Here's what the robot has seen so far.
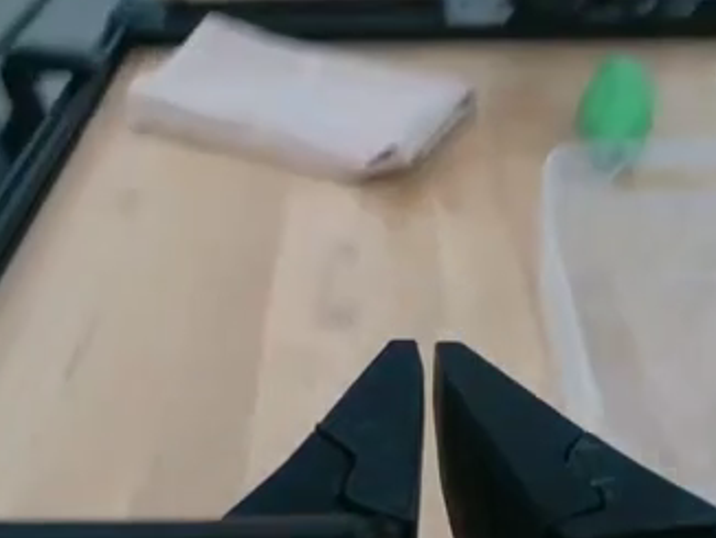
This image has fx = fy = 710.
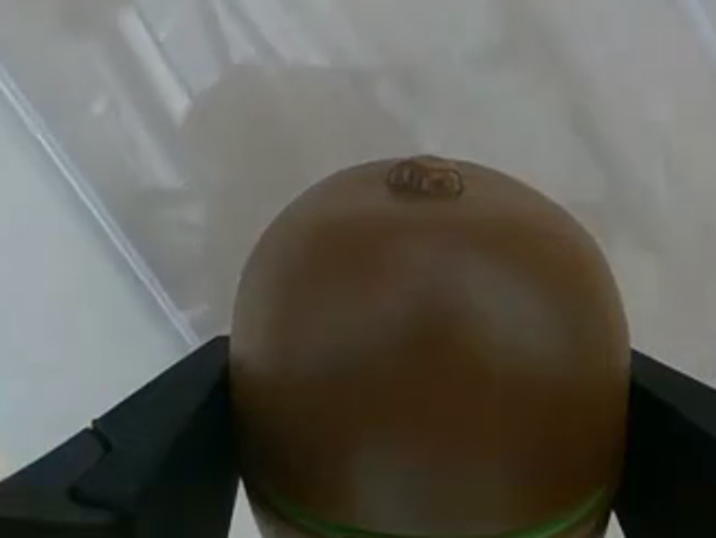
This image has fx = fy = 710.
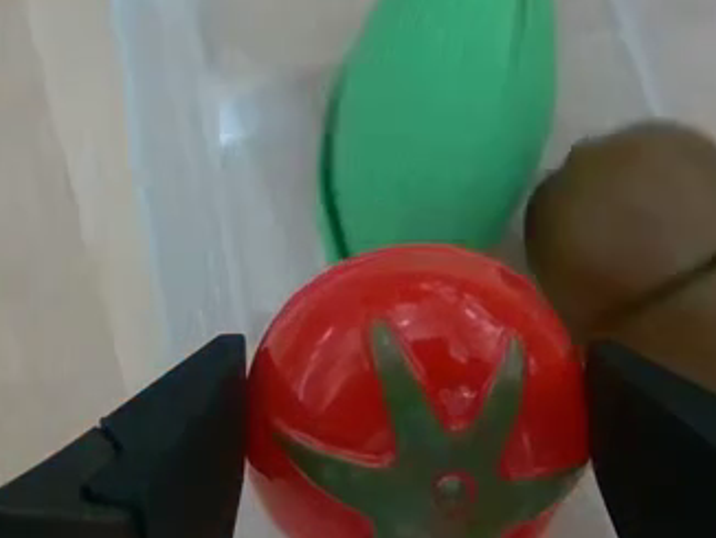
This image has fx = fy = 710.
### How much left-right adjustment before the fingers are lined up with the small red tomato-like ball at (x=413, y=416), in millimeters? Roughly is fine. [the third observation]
left 4 millimeters

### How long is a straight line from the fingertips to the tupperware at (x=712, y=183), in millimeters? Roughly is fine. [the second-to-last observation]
74 millimeters

